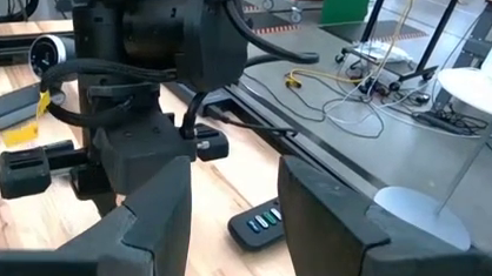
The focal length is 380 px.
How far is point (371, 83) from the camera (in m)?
2.899
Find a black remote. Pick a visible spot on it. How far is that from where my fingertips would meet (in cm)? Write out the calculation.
Where the fingertips would meet: at (233, 174), depth ~ 10.9 cm
Black remote: at (254, 226), depth ~ 35.8 cm
Ahead = object depth - fingertip depth = 35.8 - 10.9 = 24.9 cm
Right of the fingertips ~ 4.4 cm
Down from the fingertips ~ 9.2 cm
Total distance = sqrt(ahead**2 + right**2 + down**2) = sqrt(24.9**2 + 4.4**2 + 9.2**2) = 26.9 cm
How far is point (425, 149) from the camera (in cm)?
231.0
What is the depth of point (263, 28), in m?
3.706
